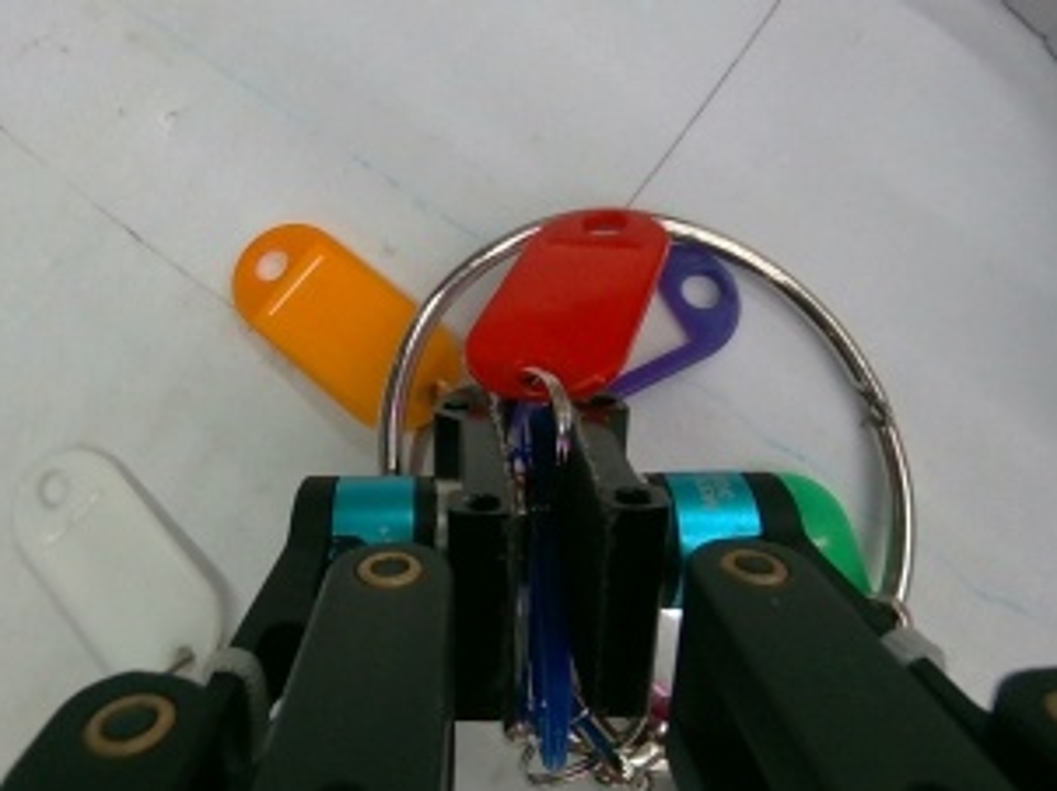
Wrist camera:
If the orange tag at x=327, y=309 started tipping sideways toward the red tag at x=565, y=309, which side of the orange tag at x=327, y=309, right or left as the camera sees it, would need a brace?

right

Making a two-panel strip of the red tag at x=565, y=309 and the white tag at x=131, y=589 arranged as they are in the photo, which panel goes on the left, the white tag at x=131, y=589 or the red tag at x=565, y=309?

the white tag

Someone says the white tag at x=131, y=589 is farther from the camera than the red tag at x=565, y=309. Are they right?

yes

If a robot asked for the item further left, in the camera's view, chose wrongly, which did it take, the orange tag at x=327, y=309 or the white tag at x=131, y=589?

the orange tag

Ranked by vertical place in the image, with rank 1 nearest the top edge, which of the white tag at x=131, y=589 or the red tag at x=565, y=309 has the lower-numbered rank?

the red tag

